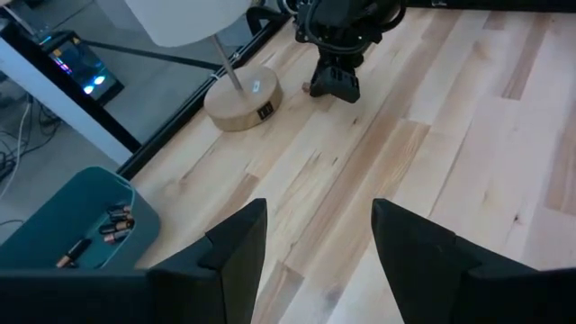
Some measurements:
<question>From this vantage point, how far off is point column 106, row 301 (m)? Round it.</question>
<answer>0.04 m.</answer>
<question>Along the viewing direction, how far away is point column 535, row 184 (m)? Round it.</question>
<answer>0.32 m.</answer>
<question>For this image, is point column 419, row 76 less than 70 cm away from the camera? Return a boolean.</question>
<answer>True</answer>
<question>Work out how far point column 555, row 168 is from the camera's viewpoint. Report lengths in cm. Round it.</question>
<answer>32 cm.</answer>
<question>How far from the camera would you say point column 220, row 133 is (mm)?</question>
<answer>511 mm.</answer>
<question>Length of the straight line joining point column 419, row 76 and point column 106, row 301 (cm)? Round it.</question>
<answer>51 cm.</answer>
